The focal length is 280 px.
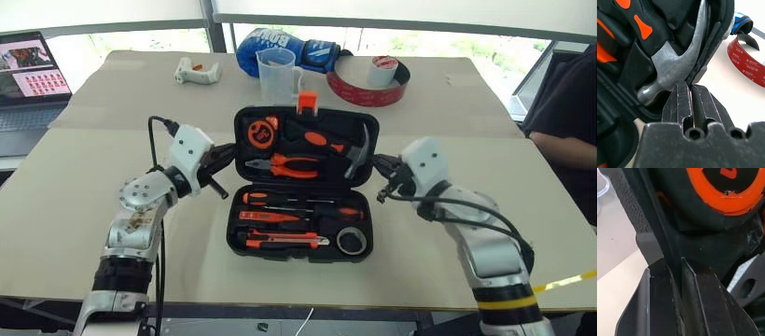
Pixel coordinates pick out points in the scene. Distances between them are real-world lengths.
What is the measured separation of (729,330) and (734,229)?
0.057 meters

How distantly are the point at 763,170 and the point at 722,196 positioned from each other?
24mm

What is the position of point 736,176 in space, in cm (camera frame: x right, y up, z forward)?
(2.0, 2.8, 10.6)

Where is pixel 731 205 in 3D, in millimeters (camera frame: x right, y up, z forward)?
(19, 18, 106)

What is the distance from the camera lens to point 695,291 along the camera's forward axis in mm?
75

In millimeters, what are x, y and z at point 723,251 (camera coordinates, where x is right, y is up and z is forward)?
(17, 0, 113)

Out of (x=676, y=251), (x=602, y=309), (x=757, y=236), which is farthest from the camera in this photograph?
(x=602, y=309)

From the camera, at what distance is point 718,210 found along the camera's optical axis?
10.2 cm

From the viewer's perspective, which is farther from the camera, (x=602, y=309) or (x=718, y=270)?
(x=602, y=309)

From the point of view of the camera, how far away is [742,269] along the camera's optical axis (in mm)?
118

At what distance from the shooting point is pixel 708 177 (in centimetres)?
9.9

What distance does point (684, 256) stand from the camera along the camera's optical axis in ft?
0.328

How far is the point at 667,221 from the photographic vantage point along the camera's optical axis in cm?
9.4

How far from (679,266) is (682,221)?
15 mm

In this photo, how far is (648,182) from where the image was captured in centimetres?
8.5

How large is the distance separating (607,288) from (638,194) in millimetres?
177

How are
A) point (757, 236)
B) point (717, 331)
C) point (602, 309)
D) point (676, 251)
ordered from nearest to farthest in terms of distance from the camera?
point (717, 331) → point (676, 251) → point (757, 236) → point (602, 309)

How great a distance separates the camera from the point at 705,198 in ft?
0.321

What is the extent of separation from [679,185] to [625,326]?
49 millimetres

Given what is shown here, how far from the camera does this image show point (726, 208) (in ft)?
0.343

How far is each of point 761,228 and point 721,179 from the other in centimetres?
3.6

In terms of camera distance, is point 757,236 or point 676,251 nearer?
point 676,251

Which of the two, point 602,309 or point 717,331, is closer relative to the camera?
point 717,331
